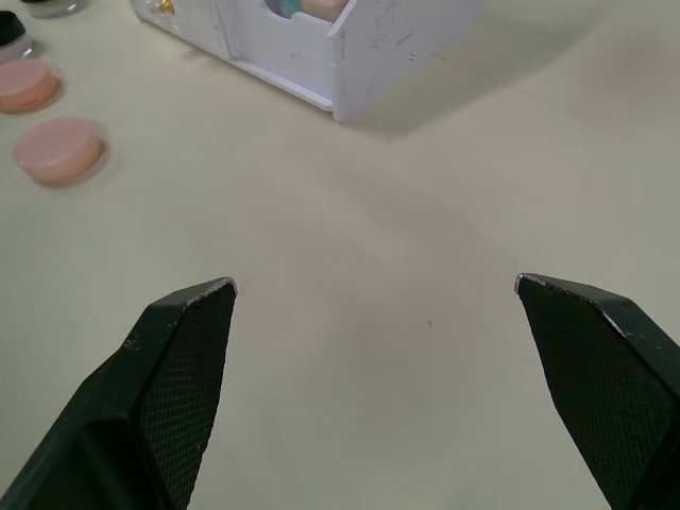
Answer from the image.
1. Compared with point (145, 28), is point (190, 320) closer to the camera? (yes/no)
yes
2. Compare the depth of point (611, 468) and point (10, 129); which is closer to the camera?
point (611, 468)
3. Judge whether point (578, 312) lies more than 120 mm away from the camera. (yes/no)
no
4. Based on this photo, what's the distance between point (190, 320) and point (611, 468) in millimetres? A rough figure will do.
75 mm
